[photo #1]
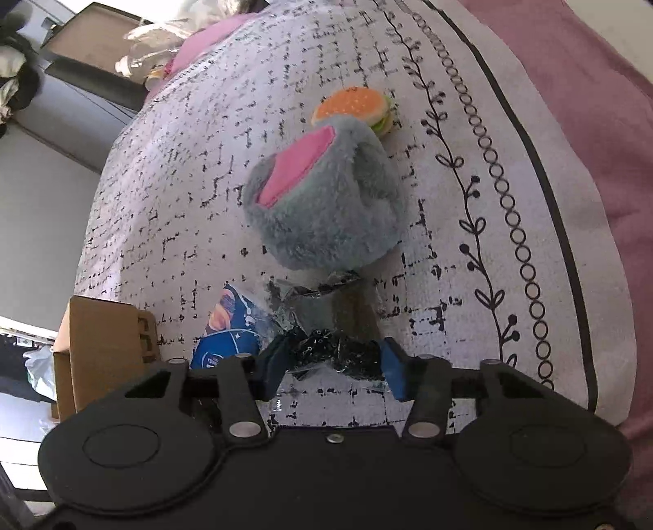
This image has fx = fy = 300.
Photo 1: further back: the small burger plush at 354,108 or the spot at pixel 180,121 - the spot at pixel 180,121
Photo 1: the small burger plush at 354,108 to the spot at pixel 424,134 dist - 5.1 cm
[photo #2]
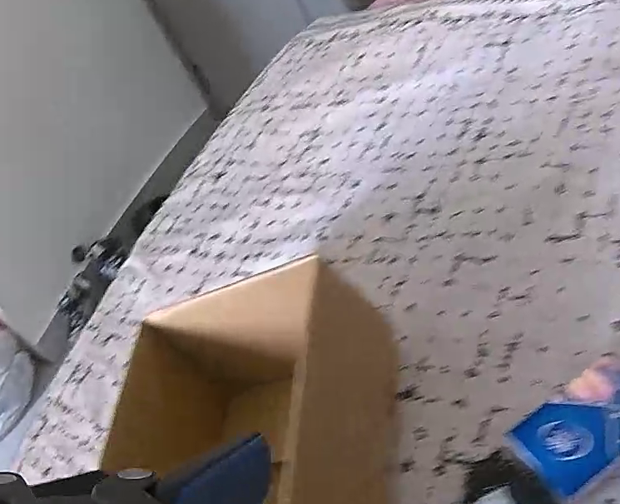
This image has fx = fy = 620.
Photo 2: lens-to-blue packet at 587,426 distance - 26.8 cm
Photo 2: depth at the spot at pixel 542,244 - 38.7 cm
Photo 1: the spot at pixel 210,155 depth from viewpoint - 29.0 cm
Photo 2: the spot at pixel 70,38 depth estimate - 153.3 cm
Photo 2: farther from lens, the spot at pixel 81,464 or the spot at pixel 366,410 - the spot at pixel 81,464
